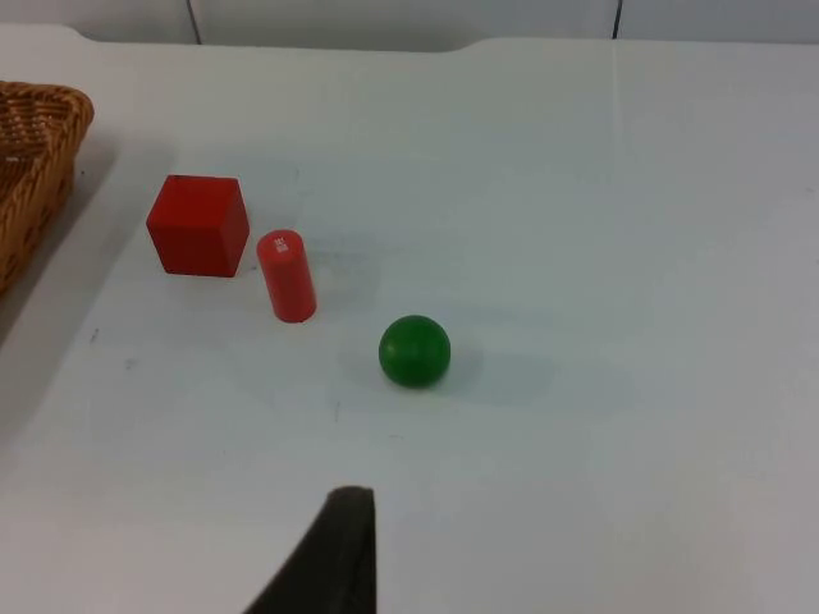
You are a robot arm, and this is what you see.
If this photo were flipped upside down, would the red block near (197, 218) appear below the ball?

yes

In this photo, which way should my eyes move to go from the ball to the red block near (197, 218), right or left?

left

If you're looking at the ball in the image and want to look at the red block near (197, 218) next, which way do you shift your gaze, right or left?

left

A scanner reads this picture one horizontal line at a time, beginning with the bottom line. Which of the ball or the red block near (197, 218) does it reach first?

the ball

Scanning sideways across the image, starting from which edge, left or right, would the basket near (44, 118) turn up sooner?

left

